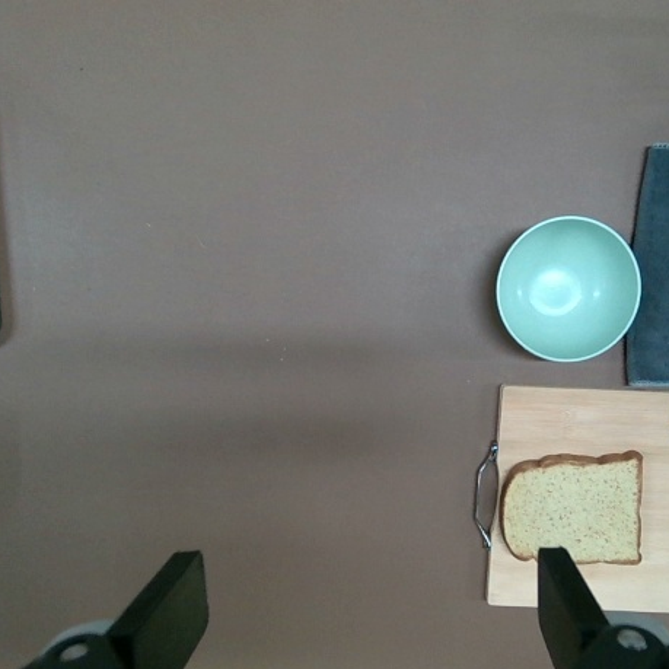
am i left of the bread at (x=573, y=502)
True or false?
true

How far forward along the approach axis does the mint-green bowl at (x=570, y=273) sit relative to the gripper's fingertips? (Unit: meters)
0.401

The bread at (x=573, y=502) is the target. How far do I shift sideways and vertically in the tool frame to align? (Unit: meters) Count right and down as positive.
[0.179, 0.137]

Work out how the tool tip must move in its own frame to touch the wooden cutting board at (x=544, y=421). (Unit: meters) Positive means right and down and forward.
[0.151, 0.058, 0.404]

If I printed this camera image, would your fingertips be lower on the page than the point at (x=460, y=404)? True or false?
true

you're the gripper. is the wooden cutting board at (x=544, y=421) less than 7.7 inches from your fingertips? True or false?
false

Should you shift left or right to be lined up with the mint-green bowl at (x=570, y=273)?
right

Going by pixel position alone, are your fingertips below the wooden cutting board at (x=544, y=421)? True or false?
true

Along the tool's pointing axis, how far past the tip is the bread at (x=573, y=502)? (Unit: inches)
15.2

